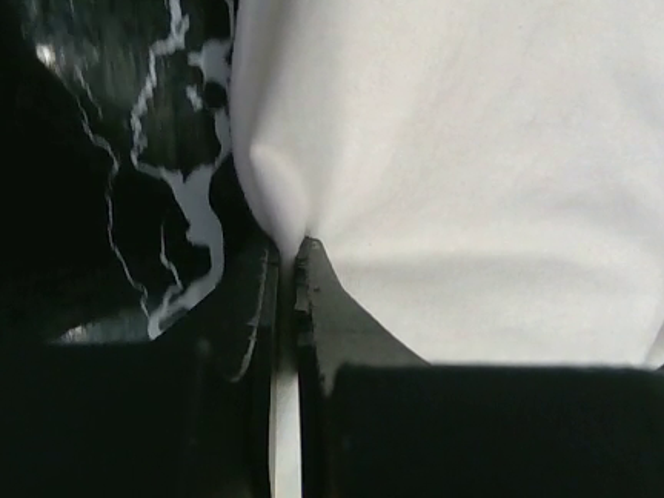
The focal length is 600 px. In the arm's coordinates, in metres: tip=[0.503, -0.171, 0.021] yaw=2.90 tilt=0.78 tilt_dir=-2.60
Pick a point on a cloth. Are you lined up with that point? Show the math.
Cloth: at (507, 88)
Where the gripper would land if it went straight down: (289, 252)
Gap right in the image ≈ 0.082 m
Gap up in the image ≈ 0.032 m
Image right, in the arm's axes = (cos(yaw), sin(yaw)) = (cos(2.90), sin(2.90)) = (-0.971, 0.239)
Image up, in the arm's axes = (-sin(yaw), cos(yaw)) = (-0.239, -0.971)
Move = gap right × image right + gap up × image up = 0.082 × (-0.971, 0.239) + 0.032 × (-0.239, -0.971) = (-0.087, -0.011) m
Goal = tip + move = (0.503, -0.171) + (-0.087, -0.011) = (0.416, -0.182) m
Length of the move = √((-0.087)² + (-0.011)²) = 0.088 m
Lined up (within 0.02 m)? 0.088 ≥ 0.02, so no
